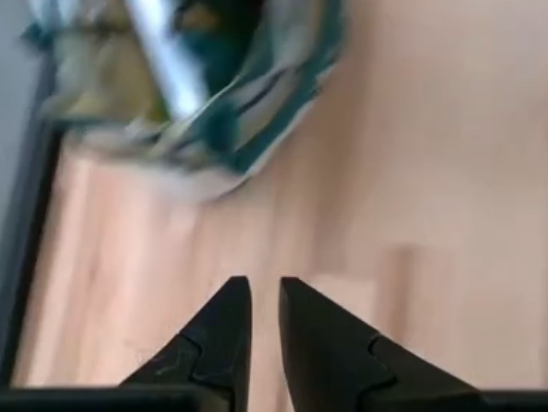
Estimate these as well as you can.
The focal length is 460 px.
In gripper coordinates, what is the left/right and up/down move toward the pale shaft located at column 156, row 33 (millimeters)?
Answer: left: 40; up: 64
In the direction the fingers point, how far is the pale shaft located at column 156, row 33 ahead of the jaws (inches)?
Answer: 4.6
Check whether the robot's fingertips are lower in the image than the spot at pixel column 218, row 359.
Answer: no
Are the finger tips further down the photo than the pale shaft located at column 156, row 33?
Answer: yes
